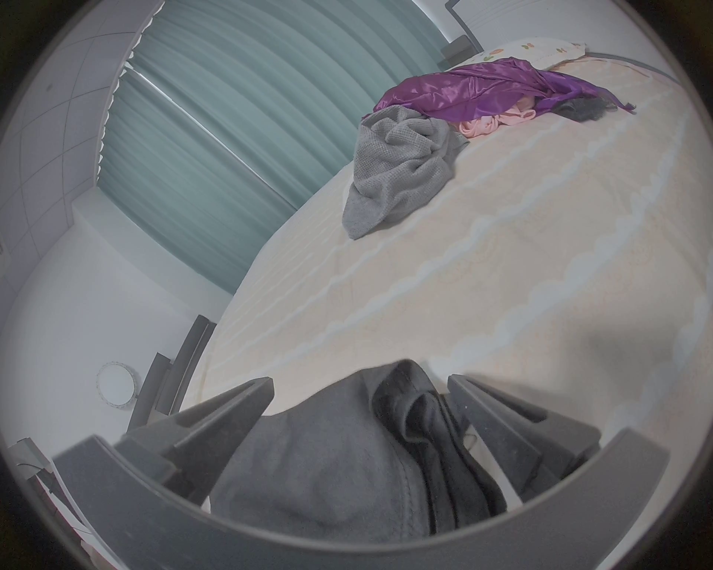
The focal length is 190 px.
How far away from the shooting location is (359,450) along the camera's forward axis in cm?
9.1

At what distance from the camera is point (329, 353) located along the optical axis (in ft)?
0.590

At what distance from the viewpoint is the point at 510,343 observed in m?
0.084

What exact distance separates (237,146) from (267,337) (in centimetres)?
158.9

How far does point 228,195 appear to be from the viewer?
4.578ft

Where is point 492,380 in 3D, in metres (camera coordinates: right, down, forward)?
(0.071, 0.050, 0.081)

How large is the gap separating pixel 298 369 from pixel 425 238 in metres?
0.191

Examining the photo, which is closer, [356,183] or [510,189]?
[510,189]

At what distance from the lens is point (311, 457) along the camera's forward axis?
106 millimetres

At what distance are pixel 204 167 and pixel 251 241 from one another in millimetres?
816

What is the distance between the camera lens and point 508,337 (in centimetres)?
8.7

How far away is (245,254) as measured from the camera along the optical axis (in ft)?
6.085

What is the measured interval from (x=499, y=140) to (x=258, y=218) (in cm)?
179.4

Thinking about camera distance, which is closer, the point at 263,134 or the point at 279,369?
the point at 279,369

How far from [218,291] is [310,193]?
5.961ft

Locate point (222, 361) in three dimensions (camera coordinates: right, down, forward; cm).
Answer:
(-37.0, 20.9, 44.7)

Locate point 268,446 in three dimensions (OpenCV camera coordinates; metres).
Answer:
(-0.080, 0.148, 0.136)

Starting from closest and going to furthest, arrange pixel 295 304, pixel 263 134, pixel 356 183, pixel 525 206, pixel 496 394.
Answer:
pixel 496 394 → pixel 525 206 → pixel 356 183 → pixel 295 304 → pixel 263 134

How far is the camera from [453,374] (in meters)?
0.090

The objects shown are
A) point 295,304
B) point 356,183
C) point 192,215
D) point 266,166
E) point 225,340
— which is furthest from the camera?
point 192,215

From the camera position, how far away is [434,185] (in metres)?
0.203

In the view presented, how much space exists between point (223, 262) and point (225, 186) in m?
0.938

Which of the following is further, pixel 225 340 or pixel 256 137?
pixel 256 137
